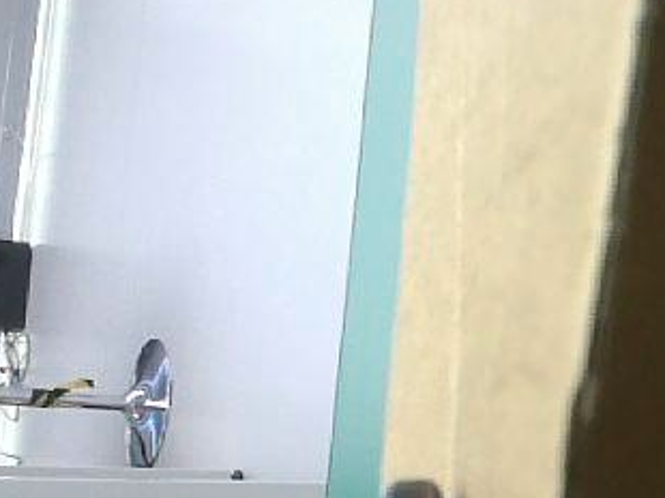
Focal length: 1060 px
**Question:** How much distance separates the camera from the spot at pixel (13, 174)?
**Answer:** 3.82 m.

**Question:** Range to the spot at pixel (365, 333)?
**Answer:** 0.50 m.

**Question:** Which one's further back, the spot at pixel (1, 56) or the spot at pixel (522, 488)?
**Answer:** The spot at pixel (1, 56).

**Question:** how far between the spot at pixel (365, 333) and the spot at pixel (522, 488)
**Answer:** 0.42 m.

